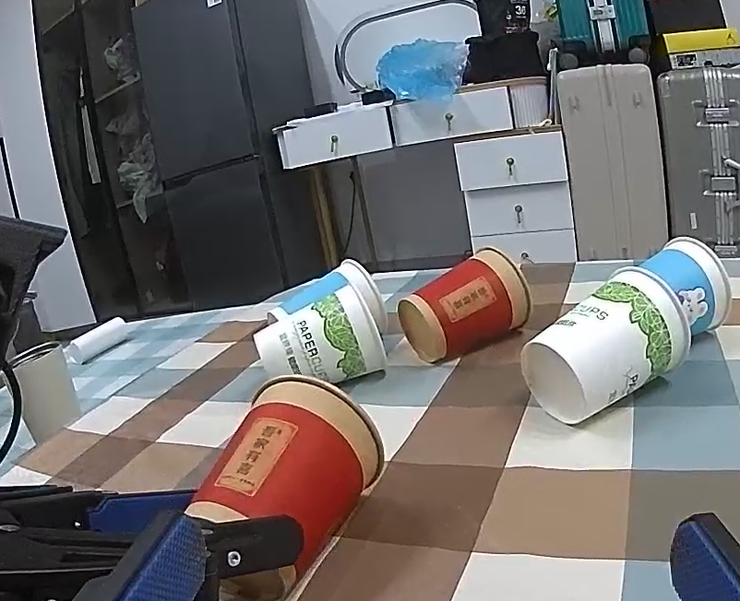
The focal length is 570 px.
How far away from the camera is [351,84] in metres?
2.244

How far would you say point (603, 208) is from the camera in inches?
64.35

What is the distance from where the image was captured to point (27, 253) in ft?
0.421

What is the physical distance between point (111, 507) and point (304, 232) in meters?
2.118

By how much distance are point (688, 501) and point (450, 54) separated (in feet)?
6.182

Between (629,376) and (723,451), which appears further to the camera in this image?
(629,376)

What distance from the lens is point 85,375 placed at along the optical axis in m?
0.926

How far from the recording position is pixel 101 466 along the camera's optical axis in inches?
14.65

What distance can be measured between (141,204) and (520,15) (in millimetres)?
1848

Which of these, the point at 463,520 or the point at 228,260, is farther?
the point at 228,260

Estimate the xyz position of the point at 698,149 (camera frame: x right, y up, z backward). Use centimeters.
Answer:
(95.4, 47.6, -143.8)

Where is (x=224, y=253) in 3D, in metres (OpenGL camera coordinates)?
(-0.587, 0.194, -2.239)

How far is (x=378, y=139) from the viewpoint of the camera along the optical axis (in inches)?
72.62

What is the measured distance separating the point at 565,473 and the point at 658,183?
5.115ft

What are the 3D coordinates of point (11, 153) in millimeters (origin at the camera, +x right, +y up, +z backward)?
(-2143, 922, -2806)

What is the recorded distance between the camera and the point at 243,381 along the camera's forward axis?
0.476m

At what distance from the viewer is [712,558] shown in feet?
0.260

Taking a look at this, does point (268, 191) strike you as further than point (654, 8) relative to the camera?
Yes

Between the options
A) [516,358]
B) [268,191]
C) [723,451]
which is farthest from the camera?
[268,191]

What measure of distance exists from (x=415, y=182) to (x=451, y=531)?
2168 mm

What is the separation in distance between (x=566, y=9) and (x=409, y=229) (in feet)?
3.719

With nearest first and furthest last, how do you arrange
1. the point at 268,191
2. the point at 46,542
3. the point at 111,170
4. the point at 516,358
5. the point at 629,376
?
the point at 46,542, the point at 629,376, the point at 516,358, the point at 268,191, the point at 111,170

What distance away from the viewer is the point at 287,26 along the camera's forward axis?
2242mm
